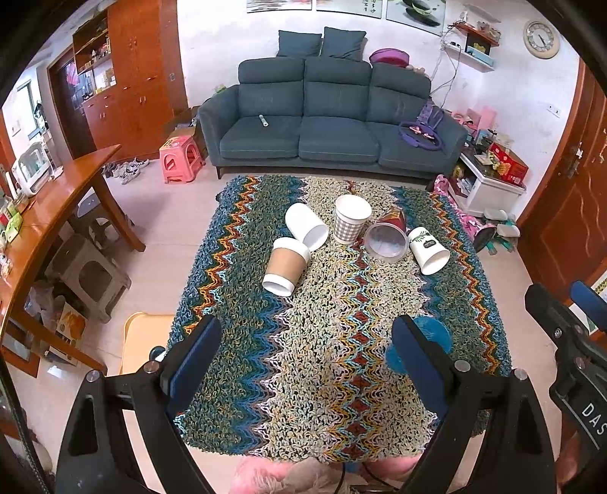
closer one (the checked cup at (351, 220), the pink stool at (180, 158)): the checked cup
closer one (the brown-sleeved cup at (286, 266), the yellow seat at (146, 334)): the brown-sleeved cup
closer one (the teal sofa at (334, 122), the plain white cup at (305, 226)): the plain white cup
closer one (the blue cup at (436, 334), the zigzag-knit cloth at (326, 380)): the blue cup
